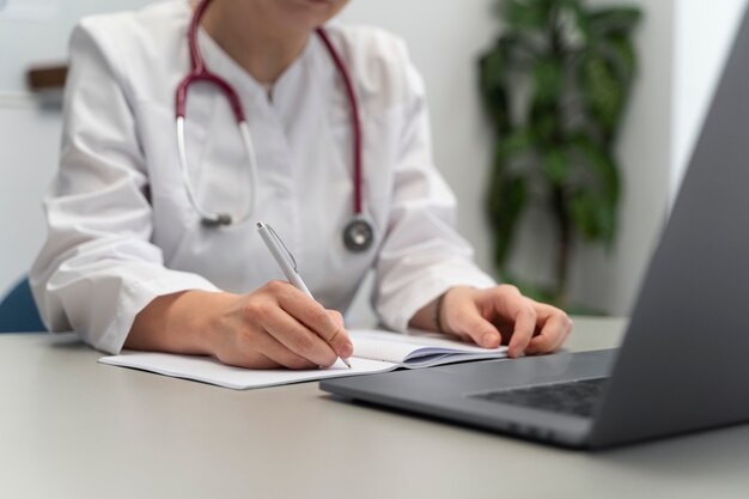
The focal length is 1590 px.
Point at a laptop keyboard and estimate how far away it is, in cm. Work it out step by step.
Pixel: (553, 396)
Edge pixels: (472, 396), (602, 393)
Span in the image = sqrt((602 - 472)^2 + (396 - 393)^2) = 130 px
Real span: about 8.0 cm
Depth = focal length * real span / span in the image = 1590 * 8.0 / 130 = 97.8 cm
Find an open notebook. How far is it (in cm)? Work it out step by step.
Pixel: (361, 361)
Edge pixels: (99, 361), (505, 347)
Span in the image = sqrt((505 - 99)^2 + (361 - 347)^2) = 406 px
Real span: about 30.9 cm
Depth = focal length * real span / span in the image = 1590 * 30.9 / 406 = 121.0 cm
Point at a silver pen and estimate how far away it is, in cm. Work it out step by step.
Pixel: (285, 261)
Edge pixels: (260, 221), (349, 367)
Span in the image = sqrt((349 - 260)^2 + (367 - 221)^2) = 171 px
Real span: about 12.7 cm
Depth = focal length * real span / span in the image = 1590 * 12.7 / 171 = 118.1 cm
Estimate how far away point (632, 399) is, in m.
0.85
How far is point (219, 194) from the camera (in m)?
1.57
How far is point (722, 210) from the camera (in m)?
0.84
